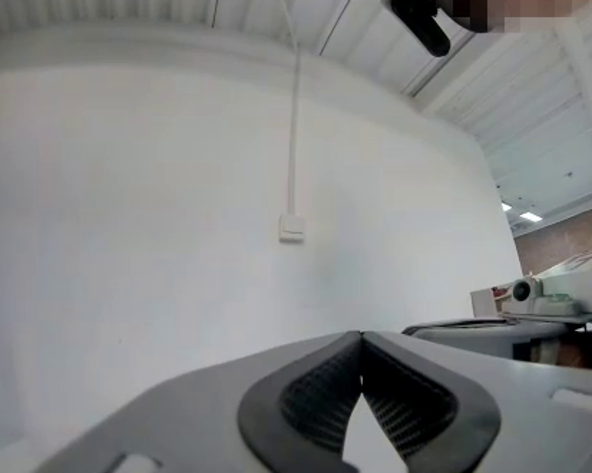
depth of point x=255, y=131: 89 cm.
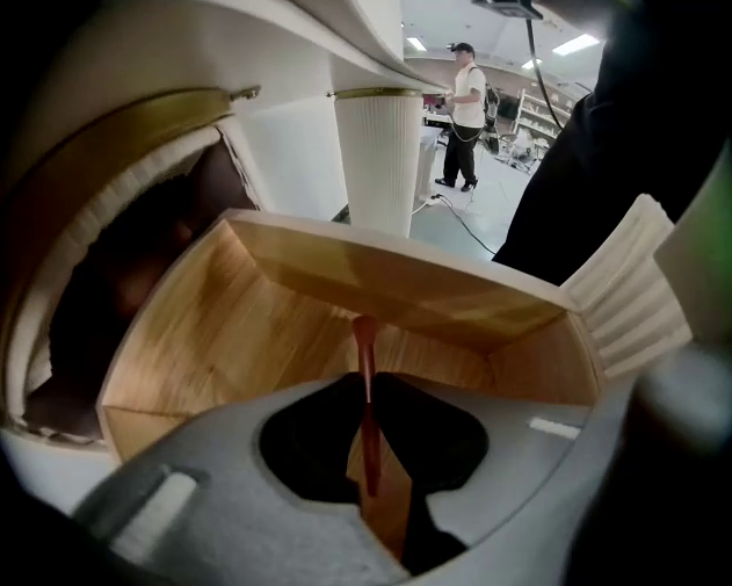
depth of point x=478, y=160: 225 cm.
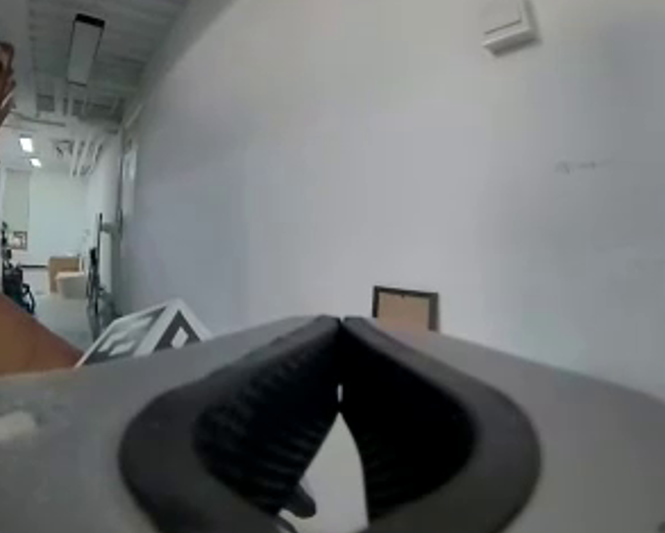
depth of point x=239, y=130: 122 cm.
